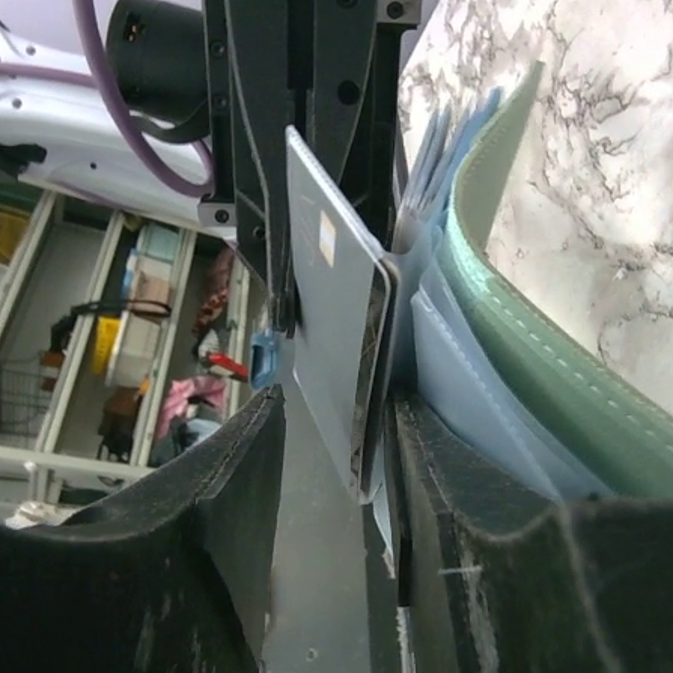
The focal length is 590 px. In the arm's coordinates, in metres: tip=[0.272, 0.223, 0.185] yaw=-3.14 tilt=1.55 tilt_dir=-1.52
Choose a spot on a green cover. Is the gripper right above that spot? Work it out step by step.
Green cover: at (634, 446)
Going straight down, the gripper lands at: (339, 396)
Gap right in the picture ≈ 0.058 m
Gap up in the picture ≈ -0.033 m
Picture right, in the arm's axes = (cos(yaw), sin(yaw)) = (cos(-3.14), sin(-3.14)) = (-1.000, -0.002)
Picture up, in the arm's axes = (-sin(yaw), cos(yaw)) = (0.002, -1.000)
Move = gap right × picture right + gap up × picture up = 0.058 × (-1.000, -0.002) + (-0.033) × (0.002, -1.000) = (-0.058, 0.033) m
Goal = tip + move = (0.272, 0.223) + (-0.058, 0.033) = (0.214, 0.256) m
Length of the move = √((-0.058)² + 0.033²) = 0.067 m
Lined up (within 0.02 m)? 0.067 ≥ 0.02, so no
